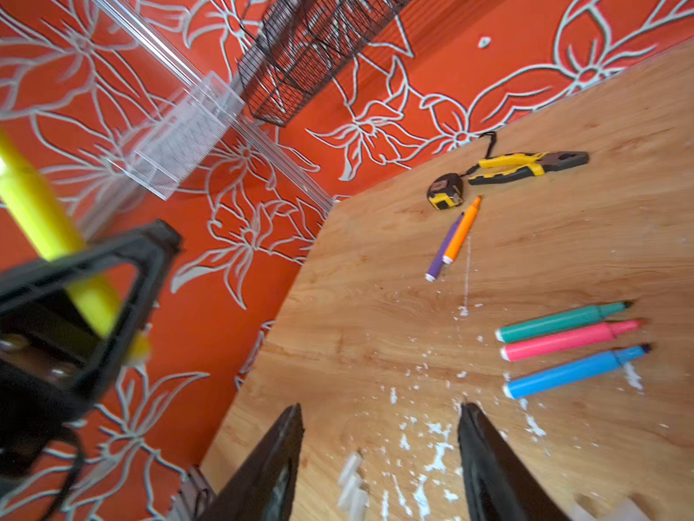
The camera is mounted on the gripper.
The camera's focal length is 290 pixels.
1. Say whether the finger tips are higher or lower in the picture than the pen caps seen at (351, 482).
Higher
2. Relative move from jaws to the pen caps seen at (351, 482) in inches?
Left by 1.3 inches; down by 11.9 inches; forward by 5.3 inches
